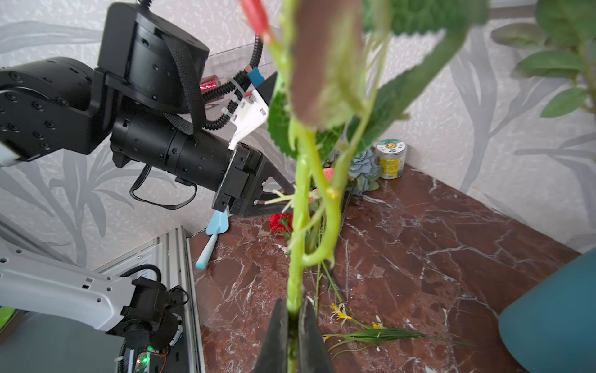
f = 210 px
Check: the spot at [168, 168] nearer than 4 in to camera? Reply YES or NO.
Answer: NO
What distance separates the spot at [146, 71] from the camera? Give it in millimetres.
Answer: 175 mm
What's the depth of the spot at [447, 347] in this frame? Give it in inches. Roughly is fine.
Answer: 13 in
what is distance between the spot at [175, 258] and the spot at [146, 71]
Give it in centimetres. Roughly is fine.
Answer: 55 cm
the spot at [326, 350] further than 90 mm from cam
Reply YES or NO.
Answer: NO
